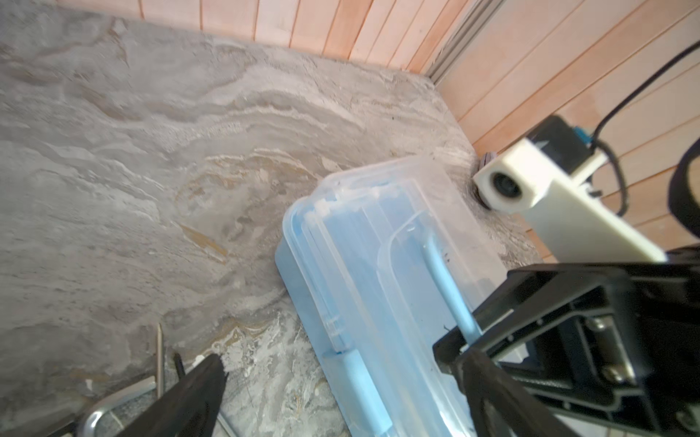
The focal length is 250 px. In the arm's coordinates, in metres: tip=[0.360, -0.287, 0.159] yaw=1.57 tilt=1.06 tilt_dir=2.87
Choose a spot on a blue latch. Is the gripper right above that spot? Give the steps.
Blue latch: at (356, 378)
Where the gripper would land: (265, 376)
Error right in the picture ≈ 0.040 m
Error up in the picture ≈ -0.003 m
Picture right, in the arm's axes = (cos(yaw), sin(yaw)) = (cos(1.57), sin(1.57)) = (0.001, 1.000)
Picture up, in the arm's axes = (-sin(yaw), cos(yaw)) = (-1.000, 0.001)
Move = error right × picture right + error up × picture up = 0.040 × (0.001, 1.000) + (-0.003) × (-1.000, 0.001) = (0.003, 0.040) m
Goal = tip + move = (0.360, -0.287) + (0.003, 0.040) = (0.363, -0.247) m
Distance to move = √(0.003² + 0.040²) = 0.040 m
Lined up (within 0.02 m)? 0.040 ≥ 0.02, so no
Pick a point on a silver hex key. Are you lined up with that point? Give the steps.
Silver hex key: at (113, 401)
Where the gripper would land: (265, 376)
Error right in the picture ≈ -0.098 m
Error up in the picture ≈ -0.014 m
Picture right, in the arm's axes = (cos(yaw), sin(yaw)) = (cos(1.57), sin(1.57)) = (0.001, 1.000)
Picture up, in the arm's axes = (-sin(yaw), cos(yaw)) = (-1.000, 0.001)
Move = error right × picture right + error up × picture up = -0.098 × (0.001, 1.000) + (-0.014) × (-1.000, 0.001) = (0.014, -0.098) m
Goal = tip + move = (0.360, -0.287) + (0.014, -0.098) = (0.374, -0.385) m
Distance to move = √(0.014² + (-0.098)²) = 0.099 m
Lined up (within 0.02 m)? 0.099 ≥ 0.02, so no
